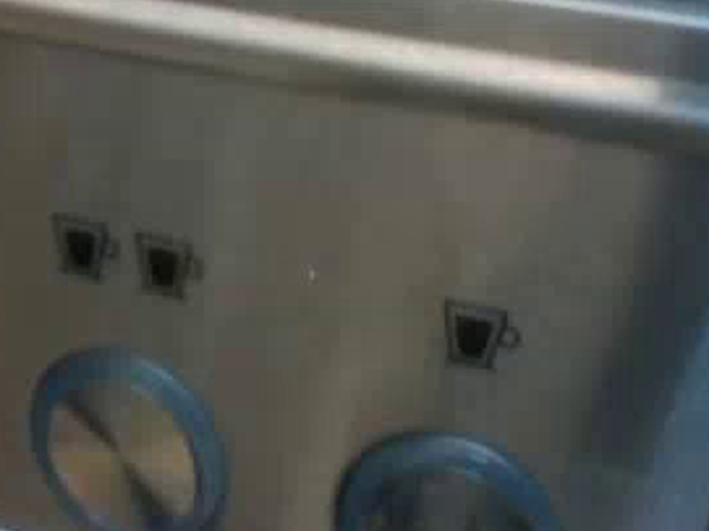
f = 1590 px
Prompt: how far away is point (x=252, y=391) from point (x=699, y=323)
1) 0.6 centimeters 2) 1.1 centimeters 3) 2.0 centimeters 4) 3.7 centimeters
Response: 4)

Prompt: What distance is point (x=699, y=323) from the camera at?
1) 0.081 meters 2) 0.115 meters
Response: 2)

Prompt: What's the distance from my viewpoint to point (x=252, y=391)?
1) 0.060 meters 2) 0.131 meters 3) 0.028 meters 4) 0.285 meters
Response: 2)

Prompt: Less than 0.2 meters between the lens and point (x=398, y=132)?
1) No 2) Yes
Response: 2)

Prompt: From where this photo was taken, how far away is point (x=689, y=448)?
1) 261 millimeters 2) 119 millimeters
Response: 2)

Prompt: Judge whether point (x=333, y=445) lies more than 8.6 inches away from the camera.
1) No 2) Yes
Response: 1)

